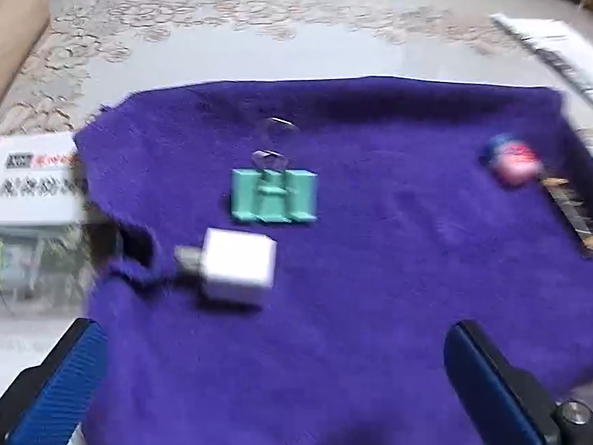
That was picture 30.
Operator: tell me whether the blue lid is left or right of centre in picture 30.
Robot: right
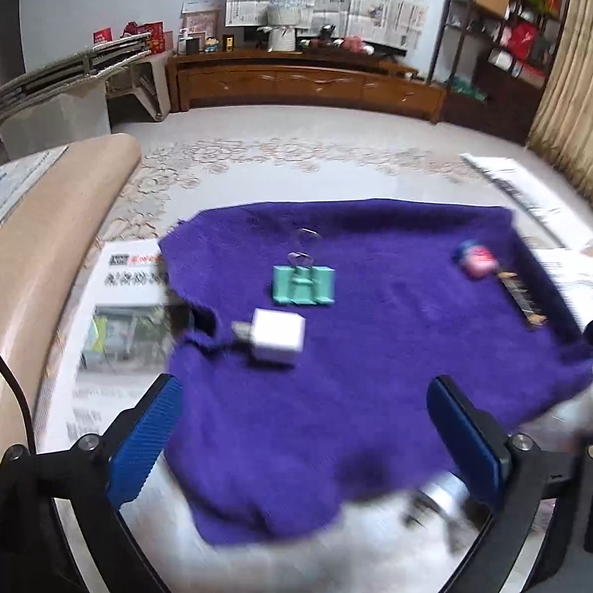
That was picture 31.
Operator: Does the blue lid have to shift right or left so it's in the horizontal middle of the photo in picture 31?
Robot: left
